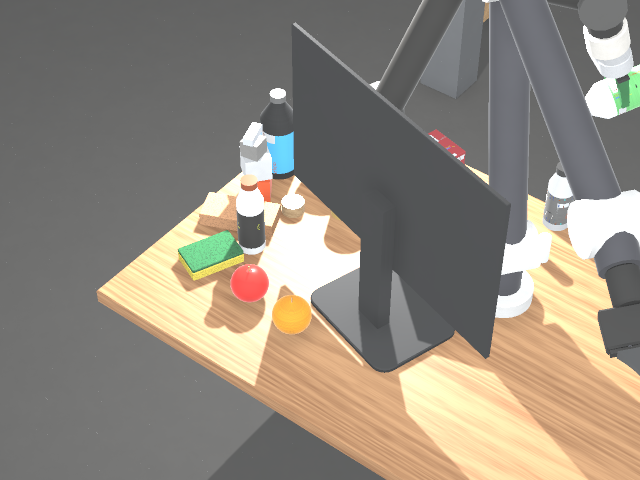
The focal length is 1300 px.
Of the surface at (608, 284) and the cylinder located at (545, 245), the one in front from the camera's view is the surface at (608, 284).
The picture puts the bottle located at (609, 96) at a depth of 229 cm.
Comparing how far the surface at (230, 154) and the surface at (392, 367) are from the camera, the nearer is the surface at (392, 367).
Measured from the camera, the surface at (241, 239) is 232 cm away.
